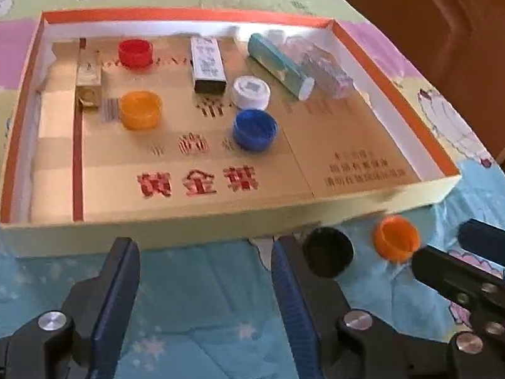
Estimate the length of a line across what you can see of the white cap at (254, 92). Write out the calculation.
Actual size ≈ 3.1 cm
Edges: (230, 92), (270, 93)
Apparent size = √((270 − 230)² + (93 − 92)²) = 40 px
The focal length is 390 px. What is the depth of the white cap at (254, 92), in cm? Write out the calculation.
Depth = focal length × actual size / apparent size = 390 × 3.1 / 40 = 30.2 cm
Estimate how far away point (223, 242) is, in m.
0.215
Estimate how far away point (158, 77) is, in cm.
31.1
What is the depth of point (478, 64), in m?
0.558
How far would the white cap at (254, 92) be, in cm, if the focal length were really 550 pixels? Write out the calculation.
Depth = focal length × actual size / apparent size = 550 × 3.1 / 40 = 42.6 cm
